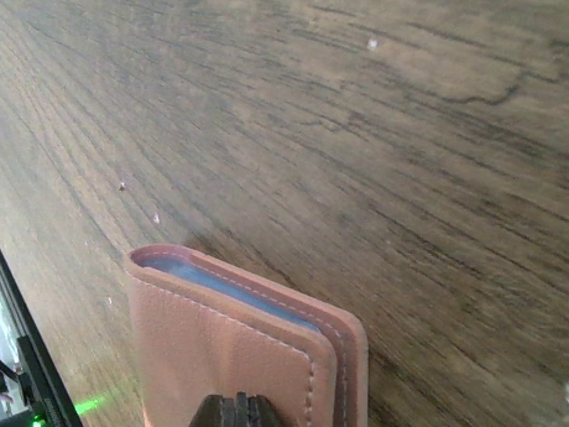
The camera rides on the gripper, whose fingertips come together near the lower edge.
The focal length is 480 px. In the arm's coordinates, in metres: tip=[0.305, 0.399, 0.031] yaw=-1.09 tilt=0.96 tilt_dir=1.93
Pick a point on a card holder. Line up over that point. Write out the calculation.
Card holder: pixel (220, 329)
Where the gripper would land: (244, 418)
Error right in the image ≈ -0.008 m
Error up in the image ≈ 0.017 m
Image right, in the arm's axes = (cos(yaw), sin(yaw)) = (cos(-1.09), sin(-1.09)) = (0.462, -0.887)
Image up, in the arm's axes = (-sin(yaw), cos(yaw)) = (0.887, 0.462)
Move = error right × image right + error up × image up = -0.008 × (0.462, -0.887) + 0.017 × (0.887, 0.462) = (0.011, 0.015) m
Goal = tip + move = (0.305, 0.399) + (0.011, 0.015) = (0.316, 0.414) m
Distance to move = √(0.011² + 0.015²) = 0.019 m
Lined up before moving (within 0.02 m)? 0.019 < 0.02, so yes
